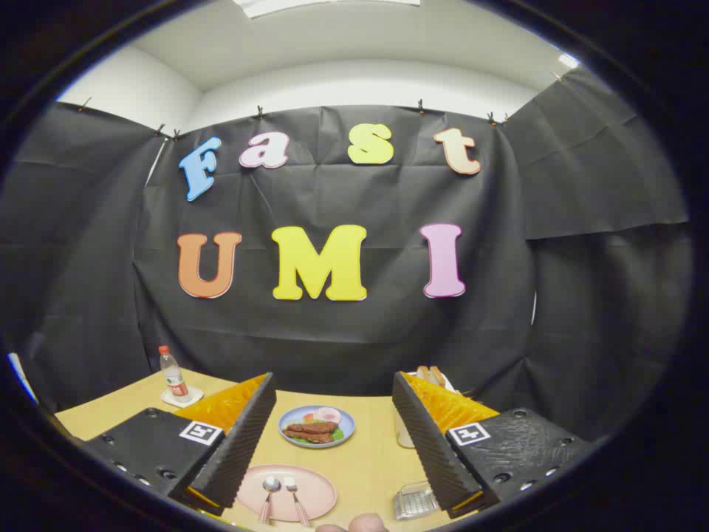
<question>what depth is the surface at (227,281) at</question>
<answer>82.7 cm</answer>
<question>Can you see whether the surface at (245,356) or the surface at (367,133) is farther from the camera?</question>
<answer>The surface at (367,133)</answer>
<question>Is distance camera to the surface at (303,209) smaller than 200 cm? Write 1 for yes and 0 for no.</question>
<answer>1</answer>
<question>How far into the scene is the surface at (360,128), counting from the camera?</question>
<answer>94.6 cm</answer>
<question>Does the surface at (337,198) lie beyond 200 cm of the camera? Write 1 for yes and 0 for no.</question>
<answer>0</answer>
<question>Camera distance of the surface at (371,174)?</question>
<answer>90.6 cm</answer>
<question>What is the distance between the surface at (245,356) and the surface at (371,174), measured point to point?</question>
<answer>96.6 cm</answer>
